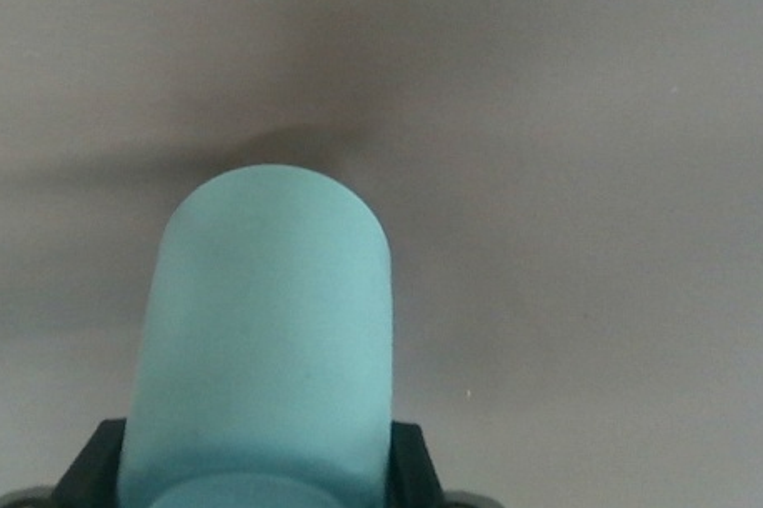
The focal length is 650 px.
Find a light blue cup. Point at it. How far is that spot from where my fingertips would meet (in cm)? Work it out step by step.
Where the fingertips would meet: pixel (264, 453), depth ~ 16.4 cm
Light blue cup: pixel (257, 448), depth ~ 11.7 cm
Forward = object depth - fingertip depth = 11.7 - 16.4 = -4.7 cm
Right of the fingertips ~ 0.2 cm
Down from the fingertips ~ -1.8 cm
Distance = sqrt(forward**2 + right**2 + down**2) = sqrt((-4.7)**2 + 0.2**2 + (-1.8)**2) = 5.0 cm
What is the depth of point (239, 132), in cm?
21.4
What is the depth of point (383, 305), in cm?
16.4
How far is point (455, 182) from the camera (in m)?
0.223
